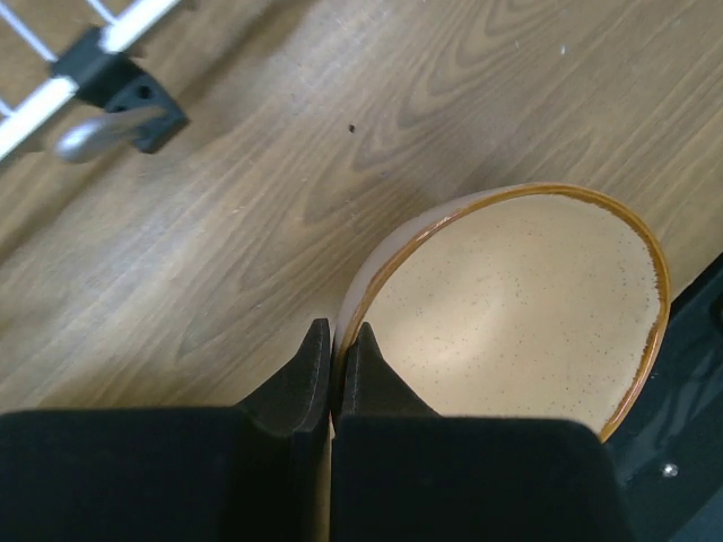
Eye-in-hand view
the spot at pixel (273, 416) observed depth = 7.3 cm
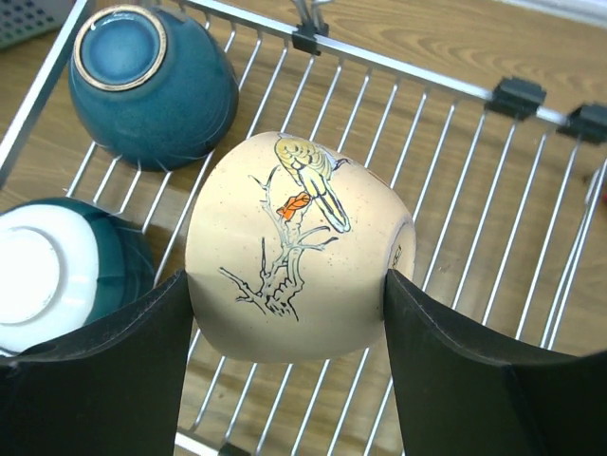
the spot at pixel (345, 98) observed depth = 34.1 cm
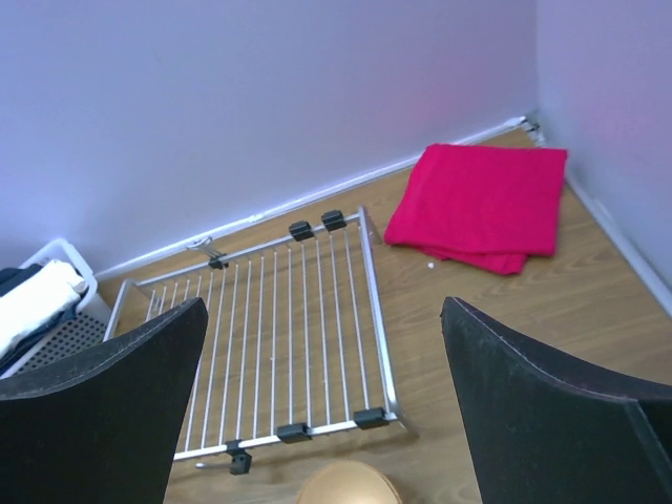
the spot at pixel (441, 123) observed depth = 72.7 cm
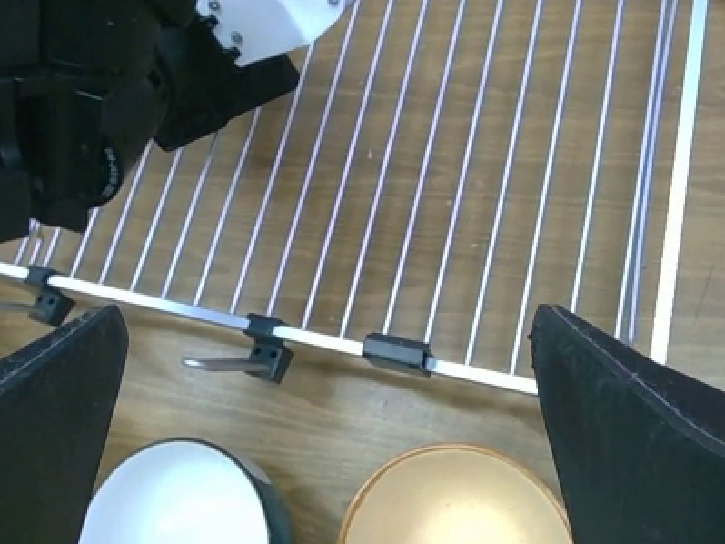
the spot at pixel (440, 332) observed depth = 42.7 cm
